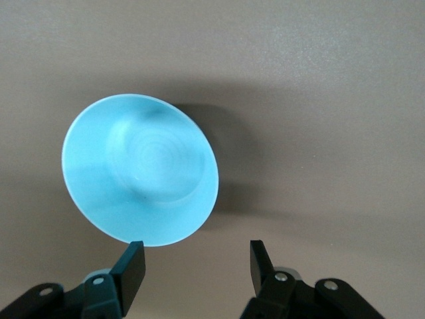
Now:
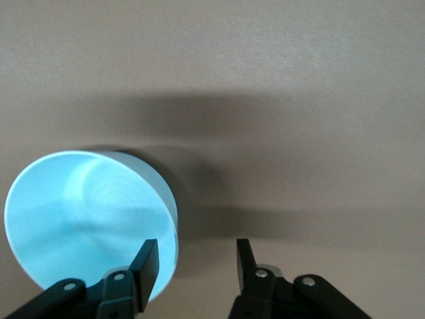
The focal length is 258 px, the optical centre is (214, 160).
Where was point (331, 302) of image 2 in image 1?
on the gripper
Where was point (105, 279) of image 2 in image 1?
on the gripper
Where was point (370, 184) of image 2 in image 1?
[388, 164]
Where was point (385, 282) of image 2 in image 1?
[383, 253]
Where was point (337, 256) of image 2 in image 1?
[346, 225]
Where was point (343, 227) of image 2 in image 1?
[357, 200]
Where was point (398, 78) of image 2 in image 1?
out of view
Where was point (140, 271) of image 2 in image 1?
on the gripper
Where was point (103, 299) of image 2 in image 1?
on the gripper
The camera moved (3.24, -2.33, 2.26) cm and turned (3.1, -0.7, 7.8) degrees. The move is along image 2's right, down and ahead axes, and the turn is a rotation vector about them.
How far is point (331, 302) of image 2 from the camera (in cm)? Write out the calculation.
In image 1: it moves with the camera, so can't triangulate
Estimated depth ≈ 9.5 cm
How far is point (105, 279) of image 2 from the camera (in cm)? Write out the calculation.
In image 1: it moves with the camera, so can't triangulate
Estimated depth ≈ 11.6 cm
